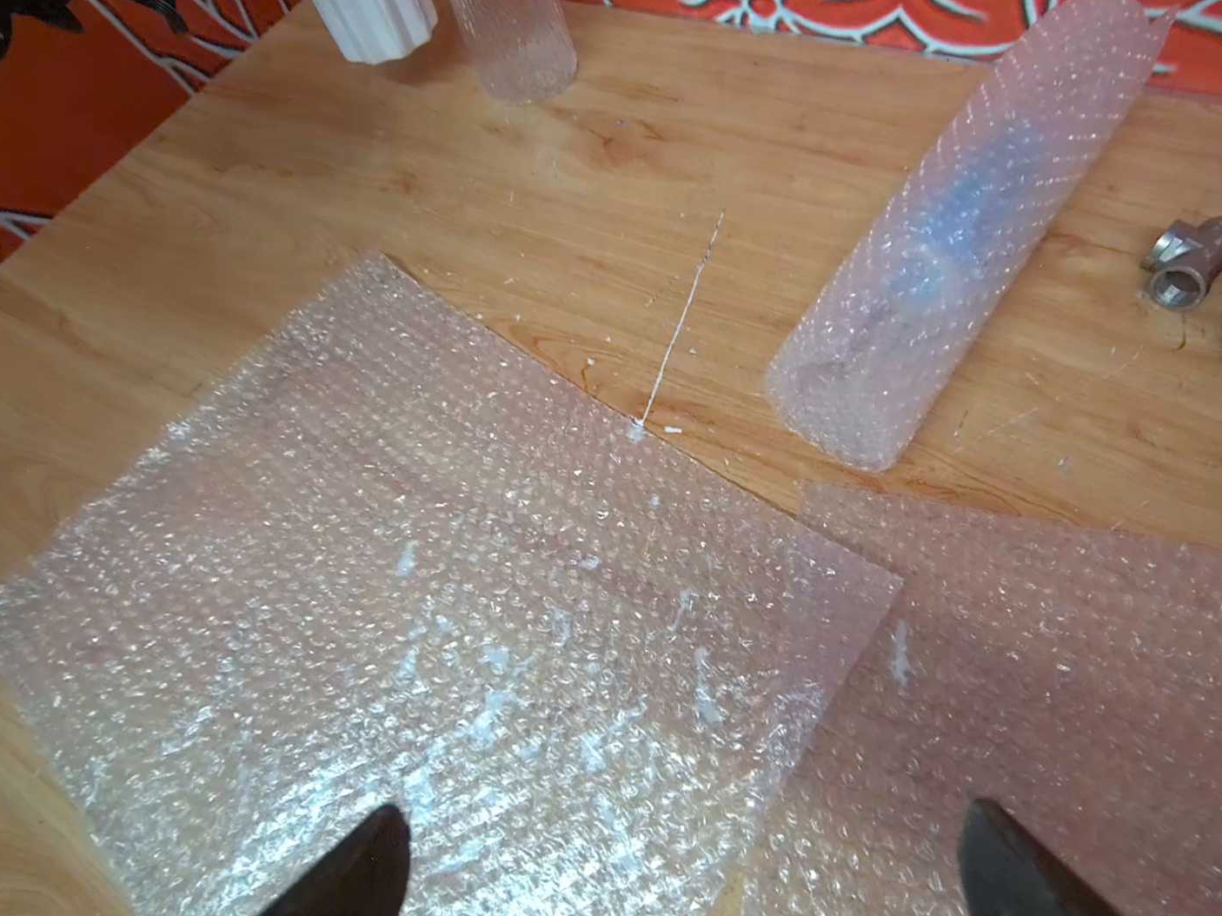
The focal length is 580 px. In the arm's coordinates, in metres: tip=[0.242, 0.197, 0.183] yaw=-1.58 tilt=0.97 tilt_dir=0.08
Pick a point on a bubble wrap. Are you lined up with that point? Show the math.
Bubble wrap: pixel (406, 591)
Going straight down, the gripper lands at: (736, 841)
Offset right in the picture ≈ -0.169 m
Offset up in the picture ≈ 0.105 m
Picture right, in the arm's axes = (cos(yaw), sin(yaw)) = (cos(-1.58), sin(-1.58)) = (-0.009, -1.000)
Picture up, in the arm's axes = (-sin(yaw), cos(yaw)) = (1.000, -0.009)
Move = offset right × picture right + offset up × picture up = -0.169 × (-0.009, -1.000) + 0.105 × (1.000, -0.009) = (0.107, 0.168) m
New position = tip + move = (0.242, 0.197) + (0.107, 0.168) = (0.349, 0.365) m
Distance to move = √(0.107² + 0.168²) = 0.199 m
Lined up (within 0.02 m)? 0.199 ≥ 0.02, so no
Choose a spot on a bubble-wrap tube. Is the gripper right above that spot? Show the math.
Bubble-wrap tube: pixel (870, 355)
Going straight down, the gripper lands at: (736, 841)
Offset right in the picture ≈ 0.067 m
Offset up in the picture ≈ 0.180 m
Picture right, in the arm's axes = (cos(yaw), sin(yaw)) = (cos(-1.58), sin(-1.58)) = (-0.009, -1.000)
Picture up, in the arm's axes = (-sin(yaw), cos(yaw)) = (1.000, -0.009)
Move = offset right × picture right + offset up × picture up = 0.067 × (-0.009, -1.000) + 0.180 × (1.000, -0.009) = (0.179, -0.069) m
New position = tip + move = (0.242, 0.197) + (0.179, -0.069) = (0.421, 0.128) m
Distance to move = √(0.179² + (-0.069)²) = 0.192 m
Lined up (within 0.02 m)? 0.192 ≥ 0.02, so no
